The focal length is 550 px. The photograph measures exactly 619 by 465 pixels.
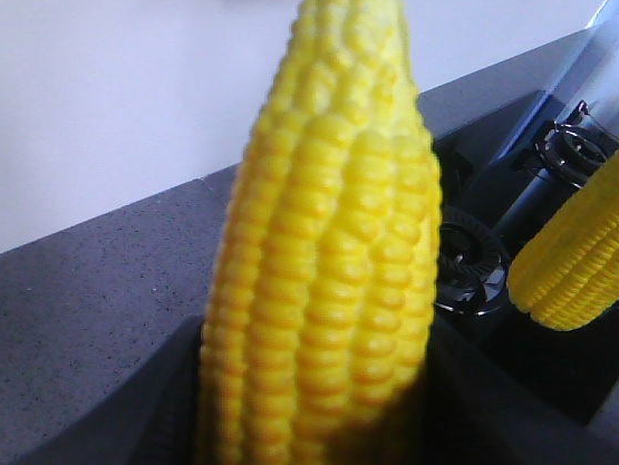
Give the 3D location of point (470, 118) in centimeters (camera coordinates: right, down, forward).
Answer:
(28.0, -19.9, 95.2)

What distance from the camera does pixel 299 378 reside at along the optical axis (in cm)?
9.0

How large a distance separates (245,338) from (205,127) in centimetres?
56.4

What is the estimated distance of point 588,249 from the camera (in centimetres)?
26.8

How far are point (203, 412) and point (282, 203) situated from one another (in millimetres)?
40

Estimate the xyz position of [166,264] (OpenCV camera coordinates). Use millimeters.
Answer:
(-155, 35, 597)

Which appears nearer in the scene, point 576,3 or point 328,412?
point 328,412

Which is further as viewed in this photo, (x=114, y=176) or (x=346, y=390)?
(x=114, y=176)

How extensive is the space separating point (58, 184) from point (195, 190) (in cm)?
17.4

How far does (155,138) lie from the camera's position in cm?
58.4

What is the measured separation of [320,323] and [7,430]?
1.529 ft

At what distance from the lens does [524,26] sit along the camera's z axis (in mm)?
1091

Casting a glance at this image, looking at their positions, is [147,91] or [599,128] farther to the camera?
[599,128]

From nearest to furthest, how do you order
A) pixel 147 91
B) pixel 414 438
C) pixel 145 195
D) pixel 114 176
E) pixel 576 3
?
pixel 414 438
pixel 147 91
pixel 114 176
pixel 145 195
pixel 576 3

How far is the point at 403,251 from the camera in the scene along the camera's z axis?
3.62 inches

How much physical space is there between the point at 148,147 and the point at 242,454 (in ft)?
1.828

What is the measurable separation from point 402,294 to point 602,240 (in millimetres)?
206

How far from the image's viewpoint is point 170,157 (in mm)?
623

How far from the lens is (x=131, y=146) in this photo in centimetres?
56.6

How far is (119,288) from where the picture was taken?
565 mm

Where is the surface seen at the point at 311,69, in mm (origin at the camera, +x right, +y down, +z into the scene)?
(0, -27, 90)

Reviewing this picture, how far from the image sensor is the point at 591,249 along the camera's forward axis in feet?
0.874

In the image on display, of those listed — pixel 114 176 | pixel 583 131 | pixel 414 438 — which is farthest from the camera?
pixel 583 131
